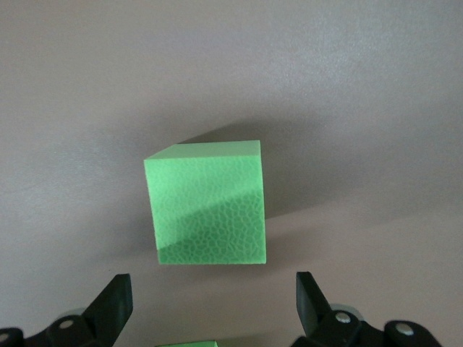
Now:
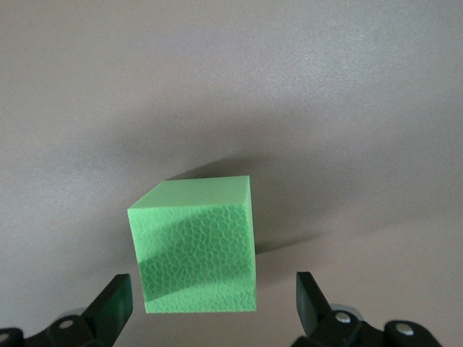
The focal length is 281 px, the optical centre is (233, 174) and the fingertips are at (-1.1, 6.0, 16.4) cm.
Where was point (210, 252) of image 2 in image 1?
[223, 204]
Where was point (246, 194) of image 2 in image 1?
[258, 151]
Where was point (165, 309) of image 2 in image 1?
[178, 260]
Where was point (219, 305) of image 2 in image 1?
[231, 257]
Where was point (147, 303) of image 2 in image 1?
[160, 255]
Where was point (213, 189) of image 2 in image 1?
[225, 147]
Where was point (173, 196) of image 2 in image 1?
[187, 152]
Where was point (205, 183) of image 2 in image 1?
[217, 145]
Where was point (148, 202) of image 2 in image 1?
[164, 156]
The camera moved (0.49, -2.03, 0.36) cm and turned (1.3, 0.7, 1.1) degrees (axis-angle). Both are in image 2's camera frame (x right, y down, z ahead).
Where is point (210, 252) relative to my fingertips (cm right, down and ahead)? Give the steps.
In image 1: (223, 204)
Lens distortion: small
With the camera's turn undone = (223, 204) rotated by (-1.3, -0.7, -1.1) degrees = (220, 211)
Parallax in y = 211 - 252 = -41 px
Pixels from centre = 211 - 174 = 37 px
Depth = (focal length * move down - pixels from centre * move ahead) / parallax = (281 * (-2.03) - 37 * 0.36) / (-41) = (-570.43 - 13.32) / (-41) = -583.75 / (-41) = 14.2 cm
Right of the camera = (x - centre x) * depth / focal length = (210 - 233) * 14.2 / 281 = -1.2 cm
Down from the camera = (y - centre y) * depth / focal length = (252 - 174) * 14.2 / 281 = 3.9 cm
From the fingertips = (right, down, depth) - fingertips = (-1.2, 3.9, 14.2) - (-1.1, 6.0, 16.4) = (-0.1, -2.1, -2.2) cm
Between the fingers? no
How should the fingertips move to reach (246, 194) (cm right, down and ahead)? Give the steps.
In image 1: (258, 151)
Lens distortion: small
With the camera's turn undone = (258, 151) rotated by (-1.3, -0.7, -1.1) degrees = (254, 157)
Parallax in y = 157 - 194 = -37 px
Pixels from centre = 157 - 174 = -17 px
Depth = (focal length * move down - pixels from centre * move ahead) / parallax = (281 * (-2.03) - (-17) * 0.36) / (-37) = (-570.43 - (-6.12)) / (-37) = -564.31 / (-37) = 15.3 cm
Right of the camera = (x - centre x) * depth / focal length = (246 - 233) * 15.3 / 281 = 0.7 cm
Down from the camera = (y - centre y) * depth / focal length = (194 - 174) * 15.3 / 281 = 1.1 cm
From the fingertips = (right, down, depth) - fingertips = (0.7, 1.1, 15.3) - (-1.1, 6.0, 16.4) = (1.8, -4.9, -1.1) cm
Between the fingers? no
